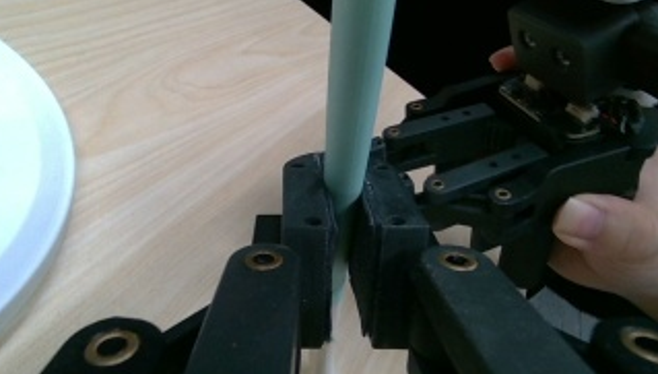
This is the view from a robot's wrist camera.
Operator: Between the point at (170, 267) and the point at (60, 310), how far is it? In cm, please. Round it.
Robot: 4
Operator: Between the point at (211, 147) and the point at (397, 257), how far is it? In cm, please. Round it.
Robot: 19
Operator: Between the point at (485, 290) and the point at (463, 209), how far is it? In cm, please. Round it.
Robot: 10
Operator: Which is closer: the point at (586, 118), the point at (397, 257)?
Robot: point at (397, 257)
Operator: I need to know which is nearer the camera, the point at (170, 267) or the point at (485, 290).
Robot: point at (485, 290)
